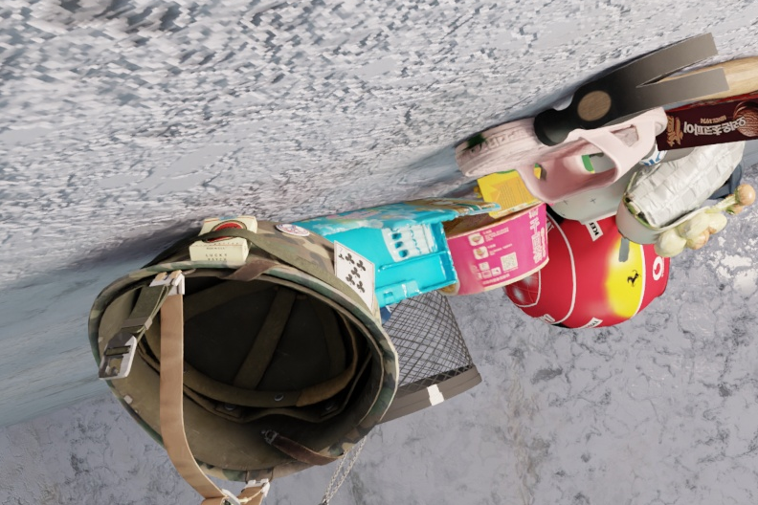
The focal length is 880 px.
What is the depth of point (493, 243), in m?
0.991
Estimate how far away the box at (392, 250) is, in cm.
81.8
